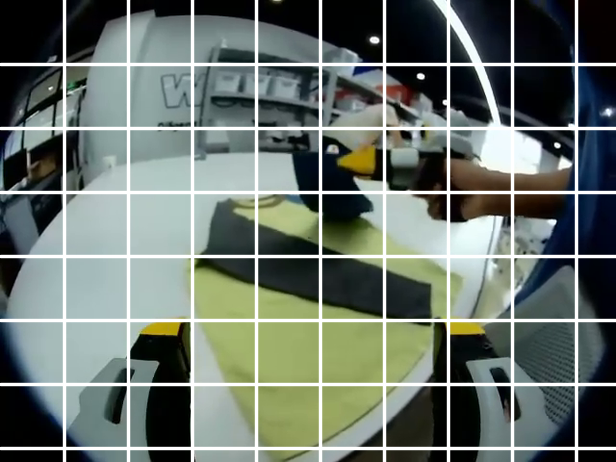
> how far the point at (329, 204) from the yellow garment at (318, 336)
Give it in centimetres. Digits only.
20.9
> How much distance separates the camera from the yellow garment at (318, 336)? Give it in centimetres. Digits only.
18.0
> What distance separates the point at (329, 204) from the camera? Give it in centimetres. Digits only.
32.9
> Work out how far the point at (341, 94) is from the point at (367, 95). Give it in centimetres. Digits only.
47.2
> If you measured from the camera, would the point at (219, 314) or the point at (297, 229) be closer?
point at (219, 314)
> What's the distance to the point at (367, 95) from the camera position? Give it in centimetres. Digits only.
294.2
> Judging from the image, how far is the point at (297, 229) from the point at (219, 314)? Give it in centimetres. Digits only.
21.6
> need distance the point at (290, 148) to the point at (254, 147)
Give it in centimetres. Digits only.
61.0
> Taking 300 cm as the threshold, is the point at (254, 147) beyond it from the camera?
nope
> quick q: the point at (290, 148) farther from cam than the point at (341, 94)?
nope
